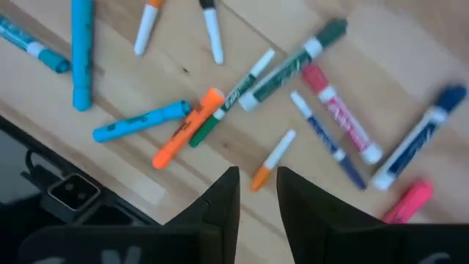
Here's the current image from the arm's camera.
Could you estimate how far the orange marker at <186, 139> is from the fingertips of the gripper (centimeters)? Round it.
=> 17 centimeters
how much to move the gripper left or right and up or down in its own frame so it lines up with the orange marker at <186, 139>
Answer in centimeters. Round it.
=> left 7 centimeters, down 4 centimeters
